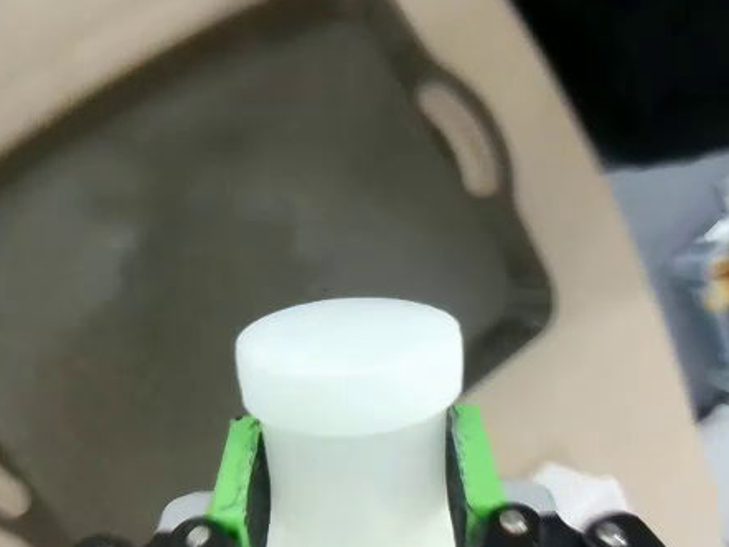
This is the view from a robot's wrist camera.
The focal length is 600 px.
Input: Pixel x=244, y=165 to pixel x=523, y=126, how far in m?
Output: 0.208 m
Input: How far back from the lens is pixel x=4, y=414 in m?
Output: 0.322 m
Input: what's the real distance pixel x=487, y=308 to pixel x=380, y=280
(Unit: m)
Output: 0.084 m
Input: Need the closer of pixel x=523, y=126 and pixel x=244, y=165 to the camera.
Output: pixel x=244, y=165
